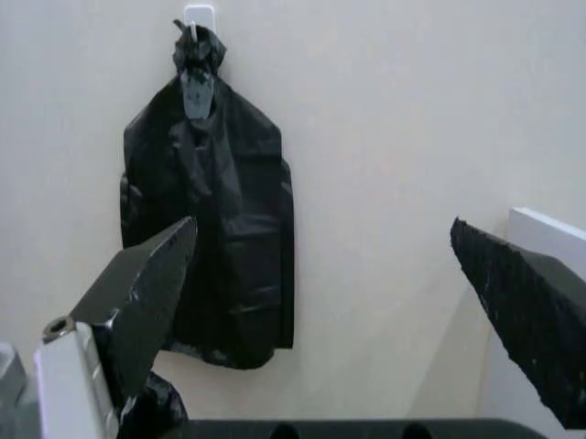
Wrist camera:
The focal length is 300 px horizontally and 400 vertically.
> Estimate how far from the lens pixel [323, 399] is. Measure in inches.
The camera is separated from pixel [323, 399] by 23.5 inches.
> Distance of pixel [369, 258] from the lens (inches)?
The distance between the lens and pixel [369, 258] is 21.3 inches.
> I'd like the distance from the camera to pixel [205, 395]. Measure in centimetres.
The camera is separated from pixel [205, 395] by 61.5 centimetres.
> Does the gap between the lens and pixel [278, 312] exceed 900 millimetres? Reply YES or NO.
NO
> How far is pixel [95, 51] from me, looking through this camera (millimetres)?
Pixel [95, 51] sits 497 millimetres from the camera.
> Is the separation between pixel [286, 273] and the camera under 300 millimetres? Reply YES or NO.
NO
